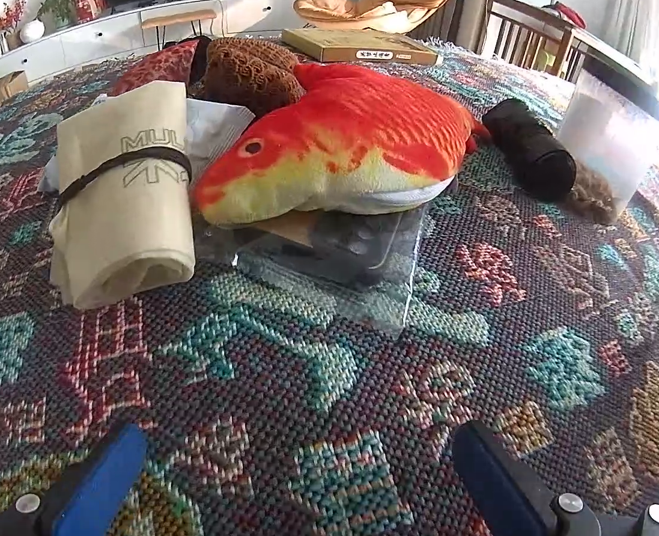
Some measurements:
Question: What's the z-distance of the orange plush fish near (340, 145) from the camera (cm)? Tell me briefly.
Answer: 15.5 cm, roughly.

Question: i need the depth for pixel (158, 95)
Answer in cm. Tell me briefly.
Answer: Pixel (158, 95) sits about 15.9 cm away.

Question: Please tell me the depth of the flat yellow box near (361, 46) as seen from the camera. Answer in cm. Tell me briefly.
Answer: About 41.8 cm from the camera.

Question: How far is the black roll near (532, 148) from where the picture was taken (cm)? Tell me briefly.
Answer: 24.2 cm, roughly.

Question: How much farther away does the red cushion near (160, 67) sit than the rolled beige bag near (130, 193) (cm)? Tell me briefly.
Answer: Around 11.1 cm deeper.

Question: Find the distance between pixel (84, 82) and the camera. Answer in cm. Tell me briefly.
Answer: Roughly 36.2 cm from the viewpoint.

